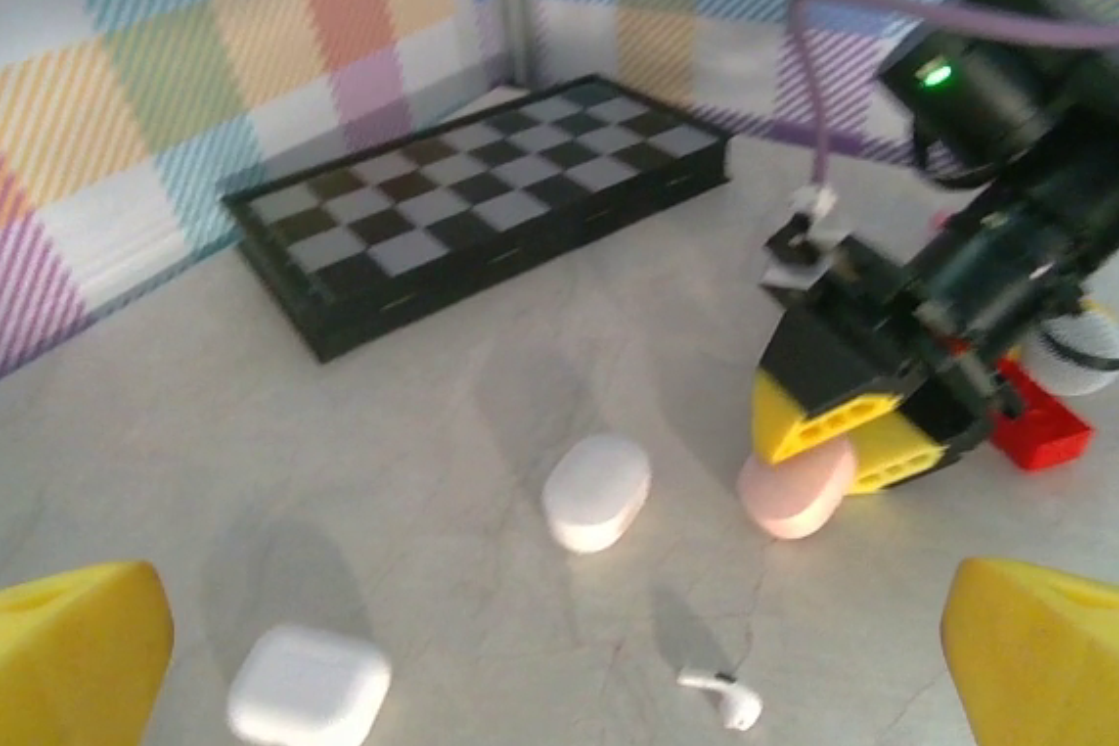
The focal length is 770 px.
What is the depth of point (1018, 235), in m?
0.311
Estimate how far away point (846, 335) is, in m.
0.323
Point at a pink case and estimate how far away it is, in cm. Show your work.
Pixel: (795, 490)
Edge pixels: (742, 503), (853, 481)
Size in the image = √((853 − 742)² + (503 − 481)²) = 113 px
Physical size ≈ 5.1 cm
Depth = focal length × physical size / size in the image = 770 × 5.1 / 113 = 34.8 cm
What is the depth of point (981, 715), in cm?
8.5
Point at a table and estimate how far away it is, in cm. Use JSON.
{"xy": [425, 431], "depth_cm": 42.5}
